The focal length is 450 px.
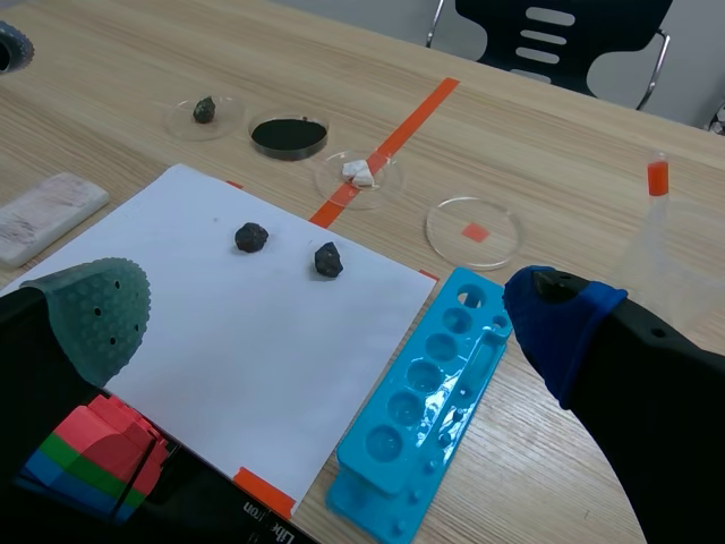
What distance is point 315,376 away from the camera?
326 mm

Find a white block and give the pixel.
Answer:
(52, 214)

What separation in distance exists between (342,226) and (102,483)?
26.9cm

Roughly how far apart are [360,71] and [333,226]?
29.1 centimetres

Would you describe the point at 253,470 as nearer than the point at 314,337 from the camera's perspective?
Yes

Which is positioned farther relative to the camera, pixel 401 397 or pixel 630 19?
pixel 630 19

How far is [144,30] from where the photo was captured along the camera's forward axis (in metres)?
0.65

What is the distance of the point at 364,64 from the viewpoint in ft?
2.01

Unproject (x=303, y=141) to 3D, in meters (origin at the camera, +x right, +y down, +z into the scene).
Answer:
(-0.074, -0.144, 0.495)

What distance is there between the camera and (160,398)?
0.31 metres

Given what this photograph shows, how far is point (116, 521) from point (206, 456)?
0.07 metres

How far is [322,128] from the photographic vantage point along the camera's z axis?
0.51 m

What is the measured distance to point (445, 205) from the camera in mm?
443

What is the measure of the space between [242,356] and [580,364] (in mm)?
285

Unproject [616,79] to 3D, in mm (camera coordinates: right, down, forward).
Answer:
(662, -508, 1171)

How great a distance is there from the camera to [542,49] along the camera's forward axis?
1.11 meters

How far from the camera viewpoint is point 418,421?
0.777ft

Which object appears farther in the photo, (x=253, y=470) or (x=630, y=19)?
(x=630, y=19)
